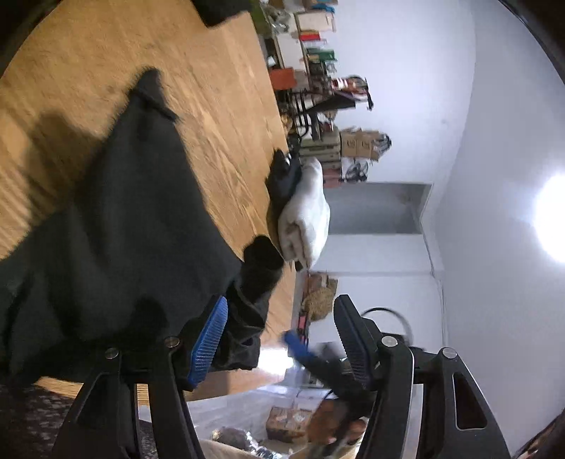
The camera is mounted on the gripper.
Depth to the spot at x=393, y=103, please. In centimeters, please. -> 213.3
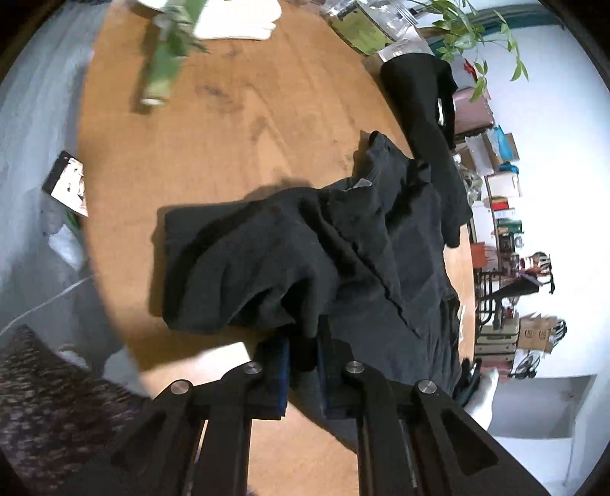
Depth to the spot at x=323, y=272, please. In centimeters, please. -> 13.4
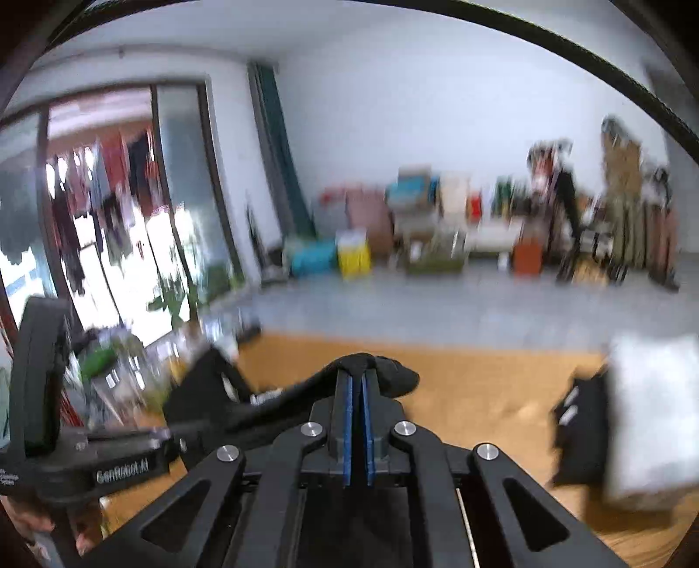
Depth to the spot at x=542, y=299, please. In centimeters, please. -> 137.3
